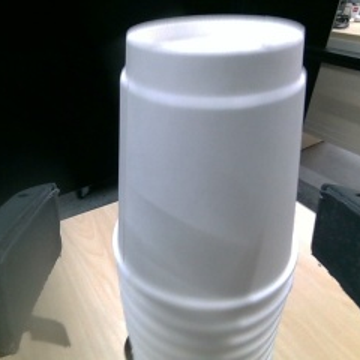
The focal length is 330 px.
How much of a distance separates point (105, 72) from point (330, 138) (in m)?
1.197

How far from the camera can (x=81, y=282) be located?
0.441m

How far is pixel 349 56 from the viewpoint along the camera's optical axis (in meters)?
1.055

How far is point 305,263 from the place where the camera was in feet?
1.548

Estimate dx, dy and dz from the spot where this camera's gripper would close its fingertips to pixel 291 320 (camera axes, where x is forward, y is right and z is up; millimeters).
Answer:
(286, 132, -161)

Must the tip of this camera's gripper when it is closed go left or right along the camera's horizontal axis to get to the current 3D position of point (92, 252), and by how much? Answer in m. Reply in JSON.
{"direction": "left", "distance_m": 0.134}

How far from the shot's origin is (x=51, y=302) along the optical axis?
16.36 inches

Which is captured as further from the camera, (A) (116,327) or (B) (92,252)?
(B) (92,252)

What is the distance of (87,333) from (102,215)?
8.58 inches

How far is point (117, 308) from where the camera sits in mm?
407

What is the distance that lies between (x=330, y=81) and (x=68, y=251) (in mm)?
1436

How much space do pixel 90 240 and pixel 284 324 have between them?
29.8cm

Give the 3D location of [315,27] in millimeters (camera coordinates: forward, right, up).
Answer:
(1059, 428, 483)

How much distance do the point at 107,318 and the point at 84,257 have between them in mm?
113

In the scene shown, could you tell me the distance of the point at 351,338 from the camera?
1.253 feet

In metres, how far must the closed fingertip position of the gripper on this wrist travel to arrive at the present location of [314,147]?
2.133

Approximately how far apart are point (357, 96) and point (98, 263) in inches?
54.58

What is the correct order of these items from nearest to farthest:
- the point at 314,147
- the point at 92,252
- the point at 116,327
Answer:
the point at 116,327, the point at 92,252, the point at 314,147

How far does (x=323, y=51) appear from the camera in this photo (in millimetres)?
1095

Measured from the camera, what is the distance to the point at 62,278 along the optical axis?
0.448 meters

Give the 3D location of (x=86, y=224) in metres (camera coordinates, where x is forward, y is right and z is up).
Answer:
(0.540, -0.159, -0.075)

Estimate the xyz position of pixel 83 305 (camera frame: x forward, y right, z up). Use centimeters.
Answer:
(41.1, -12.5, -16.2)

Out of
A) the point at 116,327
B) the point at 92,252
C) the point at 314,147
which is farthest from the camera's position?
the point at 314,147

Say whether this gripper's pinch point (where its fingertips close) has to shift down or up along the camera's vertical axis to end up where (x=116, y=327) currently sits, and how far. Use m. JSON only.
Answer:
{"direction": "down", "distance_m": 0.171}

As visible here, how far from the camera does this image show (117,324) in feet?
1.277

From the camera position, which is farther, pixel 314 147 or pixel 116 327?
pixel 314 147
